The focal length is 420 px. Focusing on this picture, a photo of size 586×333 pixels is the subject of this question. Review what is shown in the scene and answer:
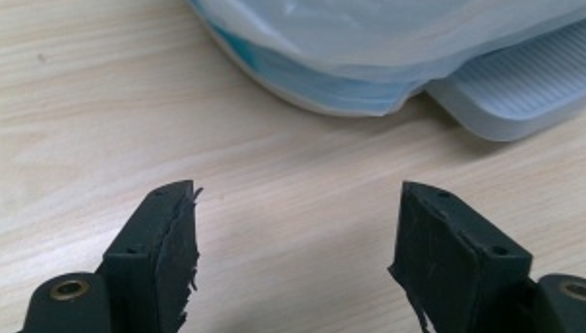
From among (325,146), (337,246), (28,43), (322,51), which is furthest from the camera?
(28,43)

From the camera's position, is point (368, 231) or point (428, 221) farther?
point (368, 231)

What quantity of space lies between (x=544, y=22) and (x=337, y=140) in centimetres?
7.2

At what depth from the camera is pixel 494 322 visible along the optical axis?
75 millimetres

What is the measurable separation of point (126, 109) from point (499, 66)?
0.140 m

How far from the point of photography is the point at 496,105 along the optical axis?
0.478 feet

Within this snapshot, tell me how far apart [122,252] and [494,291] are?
0.064m

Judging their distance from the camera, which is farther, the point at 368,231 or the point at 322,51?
the point at 368,231

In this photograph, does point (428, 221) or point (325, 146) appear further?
point (325, 146)

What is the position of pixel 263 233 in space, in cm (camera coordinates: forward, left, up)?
(13.8, 1.0, -2.2)

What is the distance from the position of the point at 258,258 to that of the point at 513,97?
102 millimetres

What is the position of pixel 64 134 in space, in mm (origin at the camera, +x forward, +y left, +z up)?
(152, 86, 12)

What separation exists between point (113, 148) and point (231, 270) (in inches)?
2.55

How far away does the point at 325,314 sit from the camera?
12.5 cm

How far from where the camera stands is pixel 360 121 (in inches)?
6.68

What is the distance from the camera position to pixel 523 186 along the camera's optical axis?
0.155m

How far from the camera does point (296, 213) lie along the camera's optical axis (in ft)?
0.468

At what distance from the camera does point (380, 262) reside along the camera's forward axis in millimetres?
136

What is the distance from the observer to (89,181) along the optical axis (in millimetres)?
142

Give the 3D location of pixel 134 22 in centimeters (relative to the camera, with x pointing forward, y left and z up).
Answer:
(19.4, 7.4, 6.7)

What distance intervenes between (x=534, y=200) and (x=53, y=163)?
0.171 meters

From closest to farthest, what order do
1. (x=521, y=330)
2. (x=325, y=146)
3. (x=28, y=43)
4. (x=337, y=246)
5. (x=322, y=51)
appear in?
(x=521, y=330) < (x=322, y=51) < (x=337, y=246) < (x=325, y=146) < (x=28, y=43)

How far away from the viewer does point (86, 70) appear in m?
0.173
